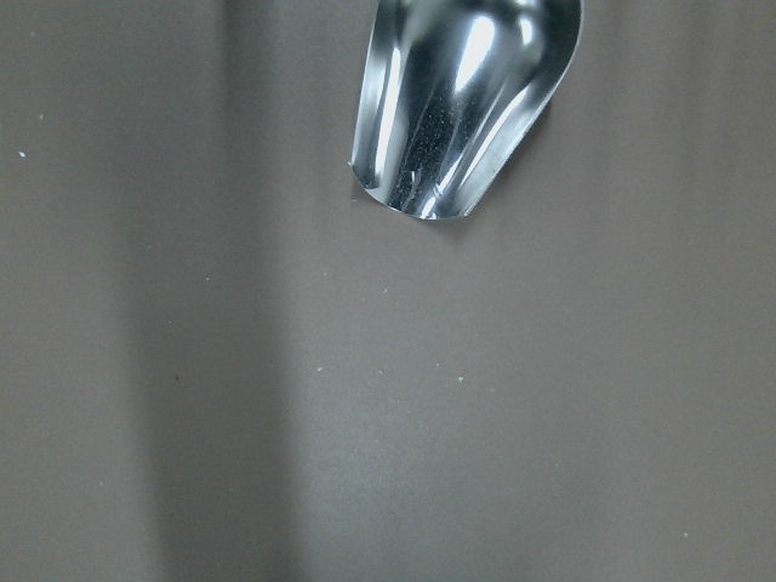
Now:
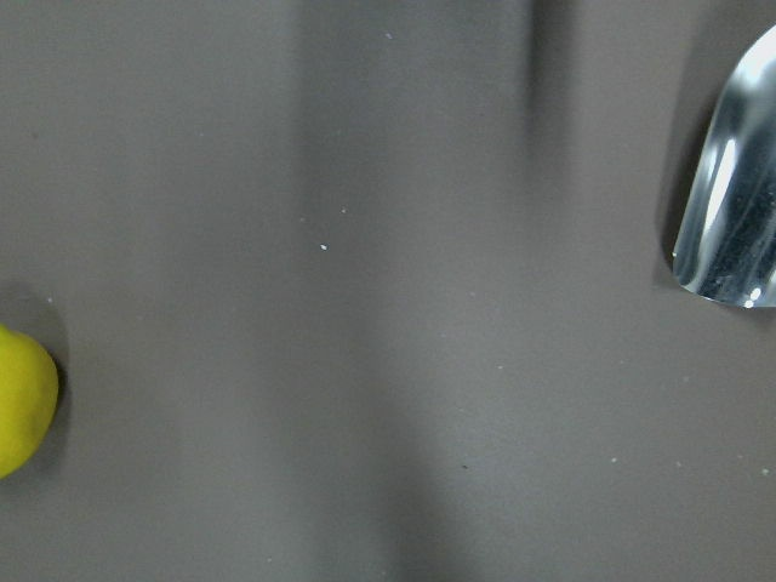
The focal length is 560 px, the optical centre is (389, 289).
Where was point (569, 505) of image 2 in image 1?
[280, 411]
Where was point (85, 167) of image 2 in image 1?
out of view
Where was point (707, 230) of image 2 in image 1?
[388, 142]
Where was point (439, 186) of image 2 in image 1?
[137, 94]
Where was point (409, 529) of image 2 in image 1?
[128, 438]
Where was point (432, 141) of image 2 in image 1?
[127, 47]
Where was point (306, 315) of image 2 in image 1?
[11, 225]
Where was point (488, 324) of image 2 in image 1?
[193, 235]
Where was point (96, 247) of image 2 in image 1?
out of view
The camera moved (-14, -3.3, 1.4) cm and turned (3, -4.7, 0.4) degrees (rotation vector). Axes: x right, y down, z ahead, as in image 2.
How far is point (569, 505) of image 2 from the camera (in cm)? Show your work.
Match in image 1: (280, 411)
Lens distortion: small
Without the rotation = (280, 411) rotated by (-3, 4.7, -0.4) degrees = (327, 441)
Parallax in x = 327 - 569 = -242 px
Pixels from centre = 327 - 389 = -62 px
Depth = (focal length × move right - pixels from centre × move ahead) / parallax = (560 × (-14) - (-62) × 1.4) / (-242) = (-7840 - (-86.8)) / (-242) = -7753.2 / (-242) = 32.0 cm
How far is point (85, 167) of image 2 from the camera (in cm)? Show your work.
Match in image 1: out of view, so can't triangulate
Estimated depth ≈ 32.2 cm
